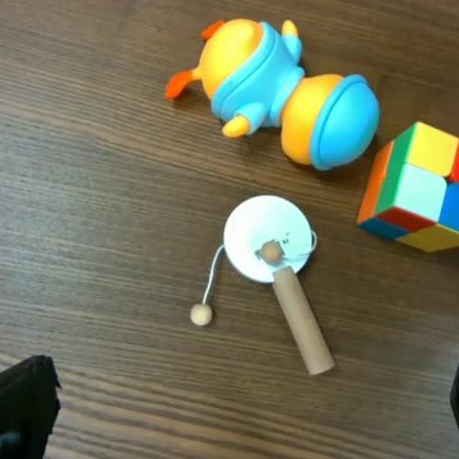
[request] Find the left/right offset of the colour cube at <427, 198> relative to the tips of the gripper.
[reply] 8.6 cm right or so.
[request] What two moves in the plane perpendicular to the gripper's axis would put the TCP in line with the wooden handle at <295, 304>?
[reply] It's 2.1 cm right and 6.1 cm down in the gripper's frame.
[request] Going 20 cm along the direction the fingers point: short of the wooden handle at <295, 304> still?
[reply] No
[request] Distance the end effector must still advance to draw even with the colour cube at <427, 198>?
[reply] 12.4 cm forward.
